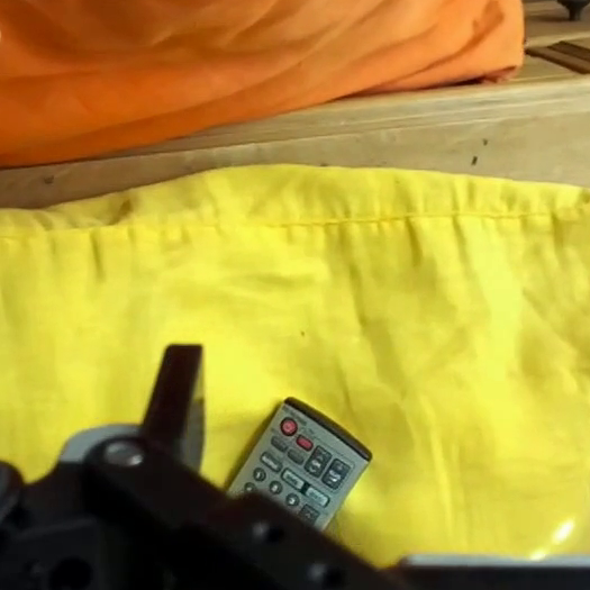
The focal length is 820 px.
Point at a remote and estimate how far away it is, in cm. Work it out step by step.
Location: (299, 465)
Opposite edges: (256, 441), (344, 498)
Apparent size = sqrt((344 - 256)**2 + (498 - 441)**2) = 105 px
Real size ~ 5.1 cm
Depth = focal length * real size / apparent size = 820 * 5.1 / 105 = 39.8 cm
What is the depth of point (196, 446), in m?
0.14
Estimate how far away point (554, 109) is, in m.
0.46
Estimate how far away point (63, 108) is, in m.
0.35
